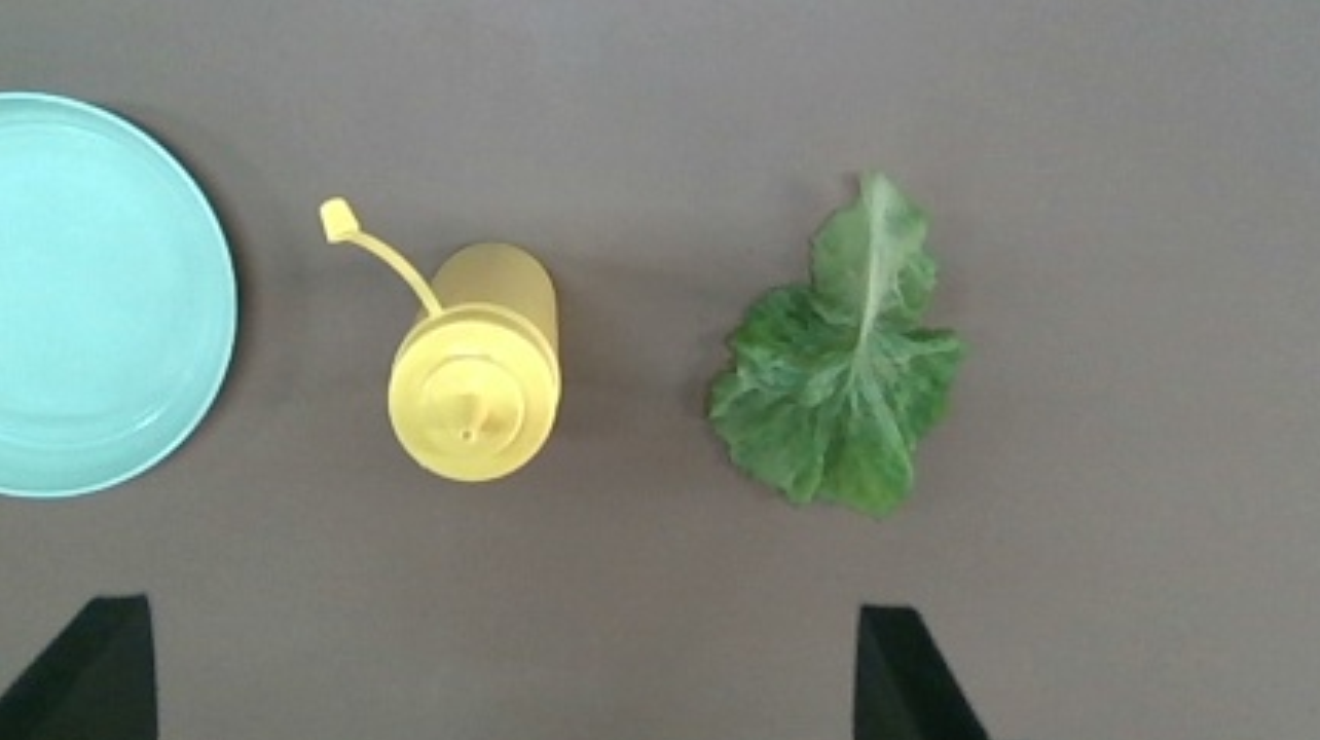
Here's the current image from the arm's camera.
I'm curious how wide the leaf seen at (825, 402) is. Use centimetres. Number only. 10.3
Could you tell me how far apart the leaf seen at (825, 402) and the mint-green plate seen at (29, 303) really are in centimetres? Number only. 39.3
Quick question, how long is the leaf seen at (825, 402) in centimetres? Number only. 15.5
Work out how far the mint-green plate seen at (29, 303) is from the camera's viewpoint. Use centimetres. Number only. 58.7
